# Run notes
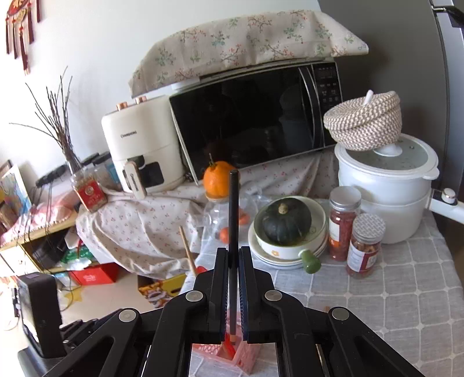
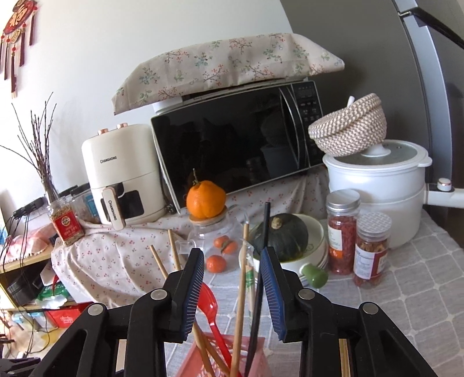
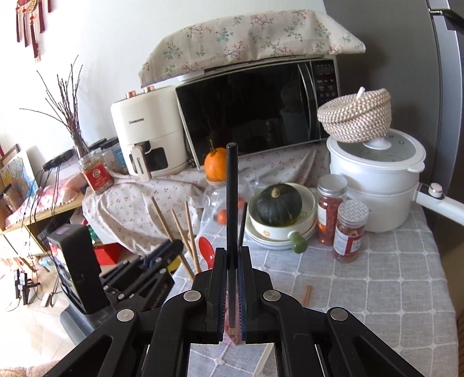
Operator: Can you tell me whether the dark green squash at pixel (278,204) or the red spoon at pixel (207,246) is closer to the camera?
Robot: The red spoon.
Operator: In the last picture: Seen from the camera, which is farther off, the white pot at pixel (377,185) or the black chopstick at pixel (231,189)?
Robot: The white pot.
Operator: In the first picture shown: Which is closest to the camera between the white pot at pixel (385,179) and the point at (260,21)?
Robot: The white pot at pixel (385,179).
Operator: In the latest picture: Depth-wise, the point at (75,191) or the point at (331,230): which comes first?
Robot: The point at (331,230).
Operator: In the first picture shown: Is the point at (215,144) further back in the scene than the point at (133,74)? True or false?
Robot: True.
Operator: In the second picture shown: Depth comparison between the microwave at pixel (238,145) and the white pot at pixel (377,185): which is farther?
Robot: The microwave.
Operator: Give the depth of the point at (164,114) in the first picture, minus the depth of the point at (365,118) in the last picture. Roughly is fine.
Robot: 0.25 m.
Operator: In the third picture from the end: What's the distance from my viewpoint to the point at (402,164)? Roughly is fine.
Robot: 0.29 m.
